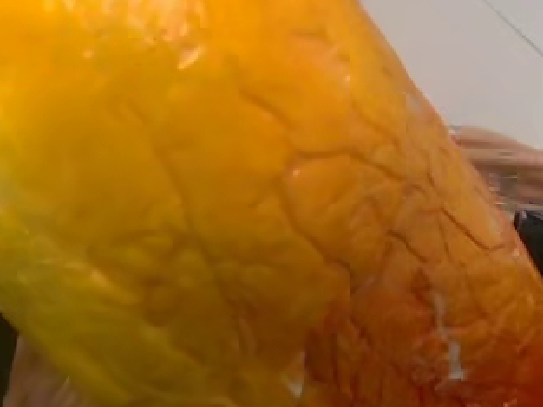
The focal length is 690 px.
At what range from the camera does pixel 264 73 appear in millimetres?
57

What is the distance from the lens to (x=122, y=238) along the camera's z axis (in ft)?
0.189

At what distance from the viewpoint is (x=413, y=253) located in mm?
63

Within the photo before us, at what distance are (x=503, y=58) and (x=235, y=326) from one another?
13.31 inches

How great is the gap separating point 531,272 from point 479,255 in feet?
0.037

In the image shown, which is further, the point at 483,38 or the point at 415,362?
the point at 483,38

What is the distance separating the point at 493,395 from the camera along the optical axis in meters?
0.071

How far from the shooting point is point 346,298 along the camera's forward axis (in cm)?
6.2

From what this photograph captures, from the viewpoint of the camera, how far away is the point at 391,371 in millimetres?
66

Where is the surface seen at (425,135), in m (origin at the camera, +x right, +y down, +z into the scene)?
(0.015, -0.007, 0.067)

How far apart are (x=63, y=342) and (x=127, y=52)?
0.027 meters

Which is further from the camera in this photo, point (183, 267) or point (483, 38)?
point (483, 38)

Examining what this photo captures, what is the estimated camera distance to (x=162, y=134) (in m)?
0.055

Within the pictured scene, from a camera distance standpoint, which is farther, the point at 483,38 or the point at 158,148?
the point at 483,38

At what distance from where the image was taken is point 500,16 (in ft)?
1.274

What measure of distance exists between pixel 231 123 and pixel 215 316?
17 millimetres

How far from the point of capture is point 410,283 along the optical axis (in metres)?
0.064

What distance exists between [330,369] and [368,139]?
0.071 feet

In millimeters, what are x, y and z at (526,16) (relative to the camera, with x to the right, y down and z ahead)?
(143, -105, 388)

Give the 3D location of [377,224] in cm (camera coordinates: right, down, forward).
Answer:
(0.9, 0.2, 6.1)
